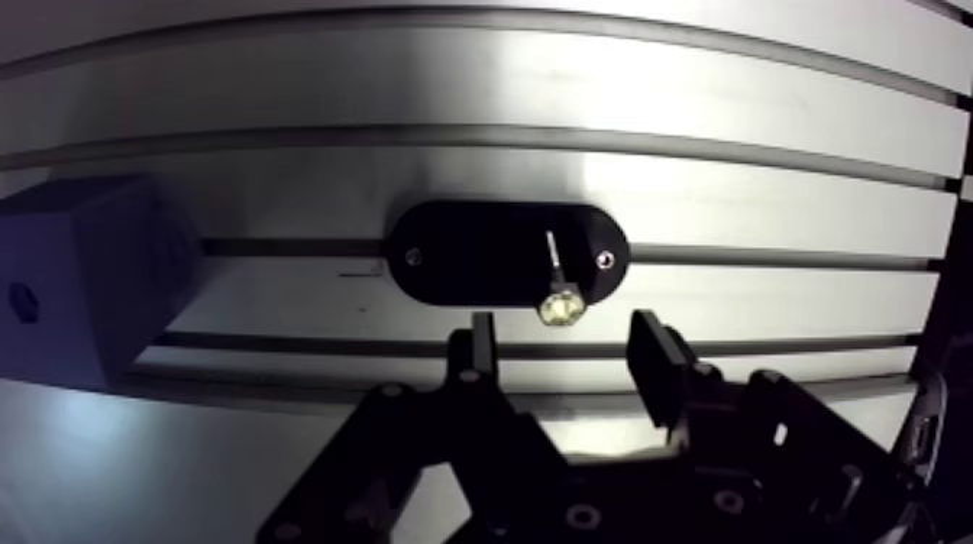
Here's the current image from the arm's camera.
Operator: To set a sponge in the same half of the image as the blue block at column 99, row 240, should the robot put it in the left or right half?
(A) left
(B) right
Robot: A
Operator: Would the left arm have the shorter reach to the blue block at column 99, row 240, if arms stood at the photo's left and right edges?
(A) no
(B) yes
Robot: B
